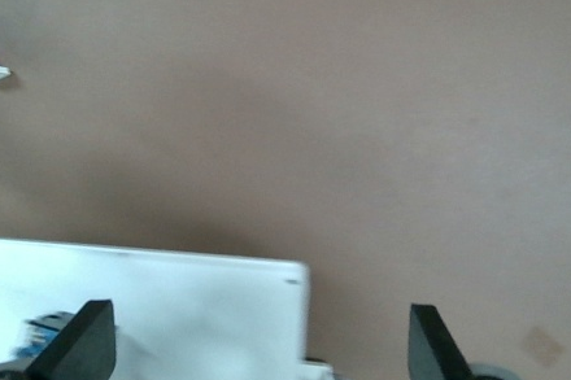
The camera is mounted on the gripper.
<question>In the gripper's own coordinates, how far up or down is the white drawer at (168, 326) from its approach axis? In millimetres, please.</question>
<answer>Down: 50 mm</answer>
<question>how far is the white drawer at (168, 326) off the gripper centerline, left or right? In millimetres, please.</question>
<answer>Left: 55 mm</answer>
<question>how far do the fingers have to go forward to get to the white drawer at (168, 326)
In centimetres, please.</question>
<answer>Approx. 8.7 cm</answer>
